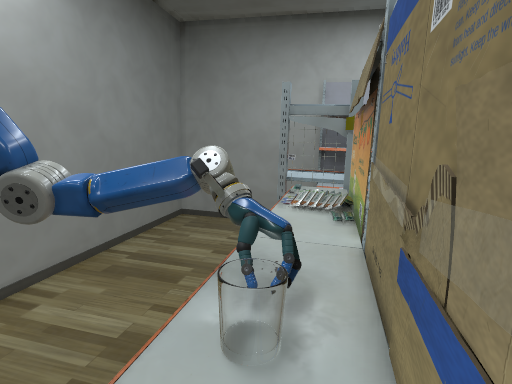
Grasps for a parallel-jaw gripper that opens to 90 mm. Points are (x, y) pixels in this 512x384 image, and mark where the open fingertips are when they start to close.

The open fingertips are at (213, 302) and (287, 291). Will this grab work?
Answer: Yes

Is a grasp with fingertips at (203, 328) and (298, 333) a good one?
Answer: No

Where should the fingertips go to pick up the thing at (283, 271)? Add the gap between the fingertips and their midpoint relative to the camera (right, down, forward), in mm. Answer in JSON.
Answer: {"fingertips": [[212, 295], [291, 297]], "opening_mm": 90, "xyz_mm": [-4, 120, 350]}

